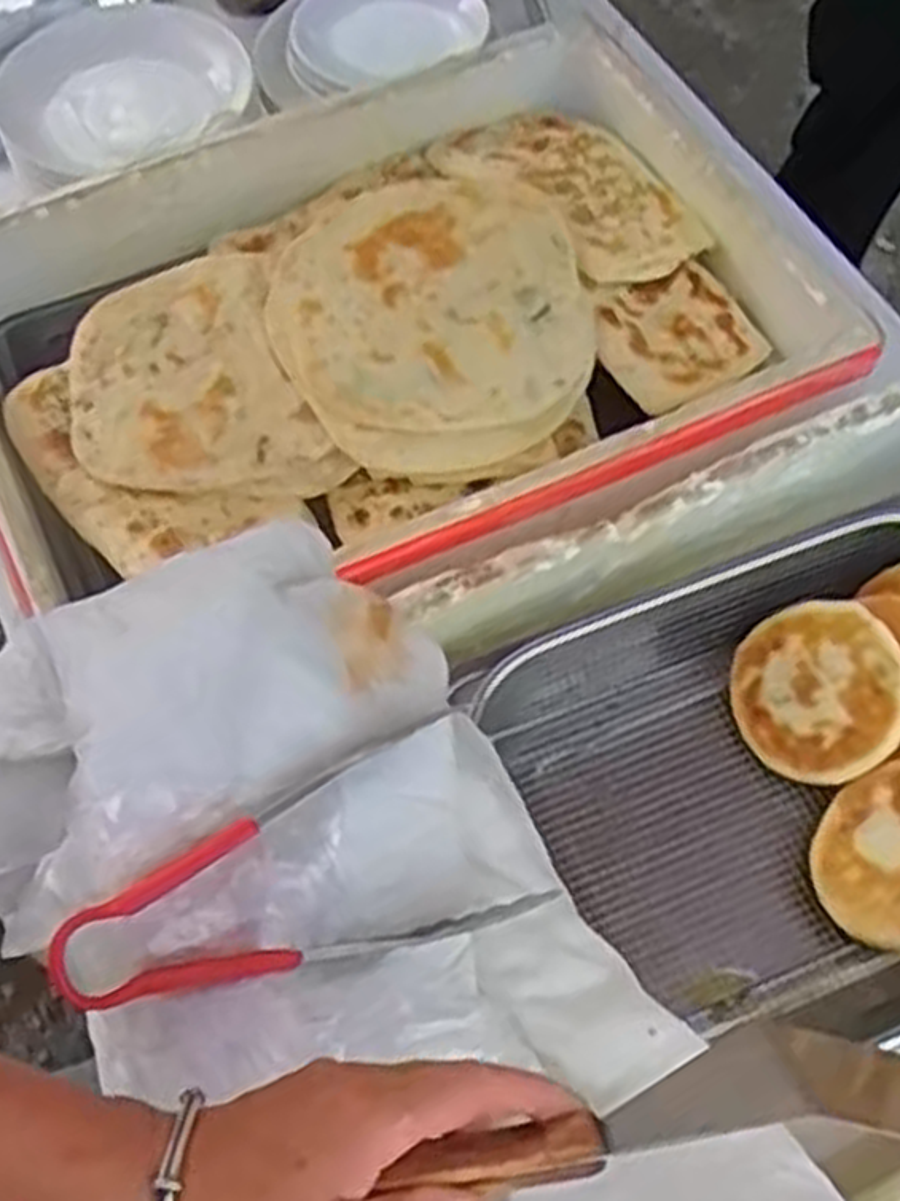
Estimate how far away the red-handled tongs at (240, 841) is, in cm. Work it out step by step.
Endpoints: (45, 966), (531, 905)
Physical size ≈ 22.8 cm
Apparent size = √((531 - 45)² + (966 - 905)²) = 490 px
Focal length ≈ 1210 px
Distance from the camera = focal length × physical size / apparent size = 1210 × 22.8 / 490 = 56.3 cm
